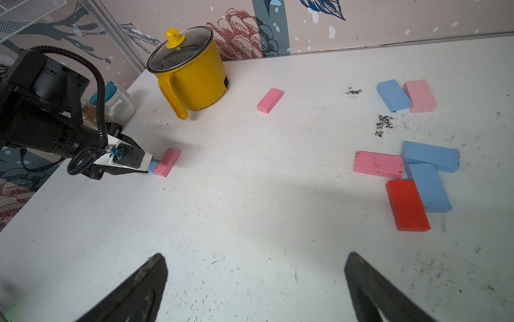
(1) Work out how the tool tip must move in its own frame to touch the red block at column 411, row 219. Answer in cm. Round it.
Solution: 19 centimetres right, 7 centimetres down and 11 centimetres forward
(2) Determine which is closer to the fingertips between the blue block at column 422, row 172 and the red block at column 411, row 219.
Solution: the red block
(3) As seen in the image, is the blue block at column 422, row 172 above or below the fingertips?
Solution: above
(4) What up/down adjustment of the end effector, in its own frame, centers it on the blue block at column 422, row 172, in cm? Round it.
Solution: 4 centimetres down
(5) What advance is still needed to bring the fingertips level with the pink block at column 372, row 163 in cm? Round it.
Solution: 18 centimetres
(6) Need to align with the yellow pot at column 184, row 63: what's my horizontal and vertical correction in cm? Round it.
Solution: 15 centimetres left and 9 centimetres up
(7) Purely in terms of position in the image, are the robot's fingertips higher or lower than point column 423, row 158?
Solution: lower
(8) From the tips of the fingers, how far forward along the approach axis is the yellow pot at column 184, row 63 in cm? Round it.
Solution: 36 centimetres
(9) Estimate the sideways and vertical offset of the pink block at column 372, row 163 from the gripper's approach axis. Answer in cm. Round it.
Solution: 17 centimetres right and 4 centimetres down
